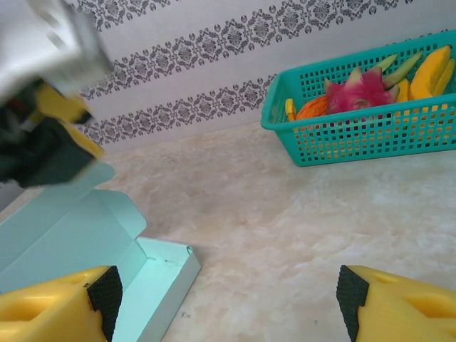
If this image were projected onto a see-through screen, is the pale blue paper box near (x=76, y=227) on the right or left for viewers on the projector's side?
left

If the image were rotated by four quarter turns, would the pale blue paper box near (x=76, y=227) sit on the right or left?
left

